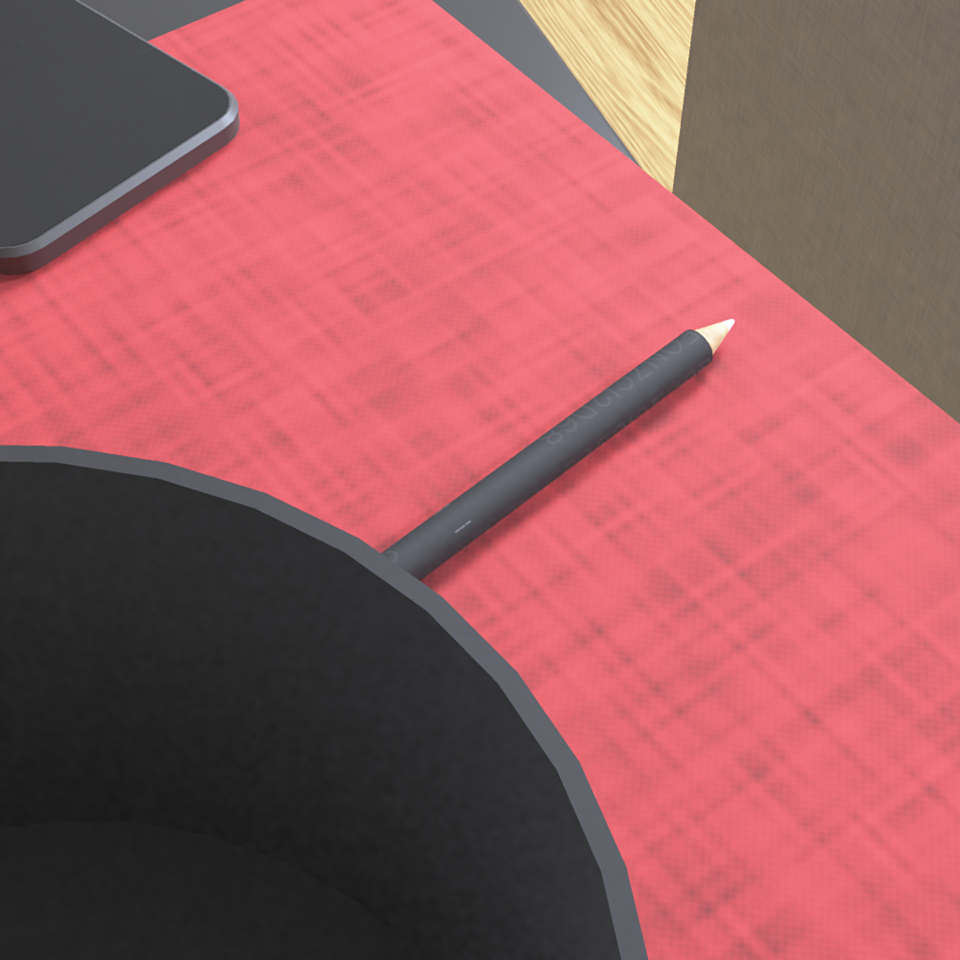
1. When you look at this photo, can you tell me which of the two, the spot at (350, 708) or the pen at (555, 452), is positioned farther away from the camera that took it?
The pen at (555, 452).
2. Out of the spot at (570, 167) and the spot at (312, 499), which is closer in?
The spot at (312, 499).
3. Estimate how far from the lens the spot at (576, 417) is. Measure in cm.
About 37.9 centimeters.
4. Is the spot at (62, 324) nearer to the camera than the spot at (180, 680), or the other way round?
The spot at (180, 680).
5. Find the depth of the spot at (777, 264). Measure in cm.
About 117.4 centimeters.
